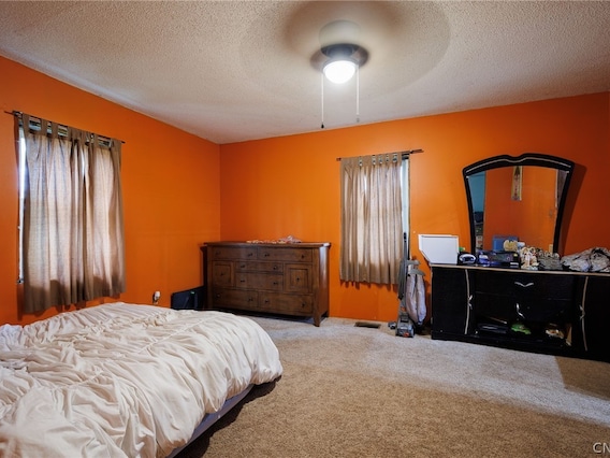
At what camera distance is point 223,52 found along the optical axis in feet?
7.33

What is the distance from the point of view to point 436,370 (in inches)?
101

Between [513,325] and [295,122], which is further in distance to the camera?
[295,122]

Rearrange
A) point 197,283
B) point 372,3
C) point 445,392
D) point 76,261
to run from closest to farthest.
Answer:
point 372,3 < point 445,392 < point 76,261 < point 197,283

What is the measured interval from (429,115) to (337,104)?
48.2 inches

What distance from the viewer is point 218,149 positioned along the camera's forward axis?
15.7ft

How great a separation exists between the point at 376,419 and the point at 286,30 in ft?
8.60

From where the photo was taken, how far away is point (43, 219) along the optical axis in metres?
2.42

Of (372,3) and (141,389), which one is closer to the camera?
(141,389)

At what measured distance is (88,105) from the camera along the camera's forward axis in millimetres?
2839

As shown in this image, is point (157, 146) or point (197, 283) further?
point (197, 283)

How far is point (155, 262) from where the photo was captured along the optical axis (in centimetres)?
363

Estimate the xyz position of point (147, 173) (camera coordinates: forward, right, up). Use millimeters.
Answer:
(3514, -1926, 674)

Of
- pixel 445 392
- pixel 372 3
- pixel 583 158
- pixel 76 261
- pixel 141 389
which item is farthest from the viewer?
pixel 583 158

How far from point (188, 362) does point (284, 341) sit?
1.80 metres

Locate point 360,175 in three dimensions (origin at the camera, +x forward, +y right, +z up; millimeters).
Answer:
(3979, 727, 710)

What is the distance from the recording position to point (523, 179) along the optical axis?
3.39m

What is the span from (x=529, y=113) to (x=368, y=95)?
1.84 metres

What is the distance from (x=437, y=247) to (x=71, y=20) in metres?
3.75

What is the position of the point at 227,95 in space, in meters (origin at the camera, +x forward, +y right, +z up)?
(2.99, -0.80, 1.37)

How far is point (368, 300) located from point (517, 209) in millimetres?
2010

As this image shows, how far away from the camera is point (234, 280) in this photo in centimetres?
407

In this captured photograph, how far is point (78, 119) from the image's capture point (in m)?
2.75
